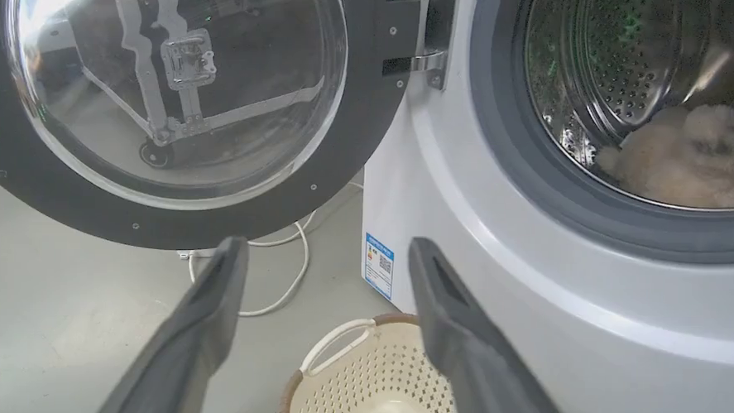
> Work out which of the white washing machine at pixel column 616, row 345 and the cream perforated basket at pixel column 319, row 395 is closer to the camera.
Of the two, the white washing machine at pixel column 616, row 345 and the cream perforated basket at pixel column 319, row 395, the one nearest the camera is the white washing machine.
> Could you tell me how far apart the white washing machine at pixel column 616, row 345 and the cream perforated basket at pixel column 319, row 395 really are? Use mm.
The distance separating the white washing machine at pixel column 616, row 345 and the cream perforated basket at pixel column 319, row 395 is roughly 321 mm.
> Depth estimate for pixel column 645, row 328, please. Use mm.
Along the camera's viewing axis, pixel column 645, row 328 is 392 mm out.
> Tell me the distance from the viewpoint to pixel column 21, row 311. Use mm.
The estimated depth of pixel column 21, row 311 from the camera is 677 mm.
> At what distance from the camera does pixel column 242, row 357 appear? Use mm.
The distance from the camera to pixel column 242, row 357 is 628 mm.
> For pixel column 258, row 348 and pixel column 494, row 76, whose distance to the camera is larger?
Between pixel column 258, row 348 and pixel column 494, row 76, the more distant from the lens is pixel column 258, row 348.
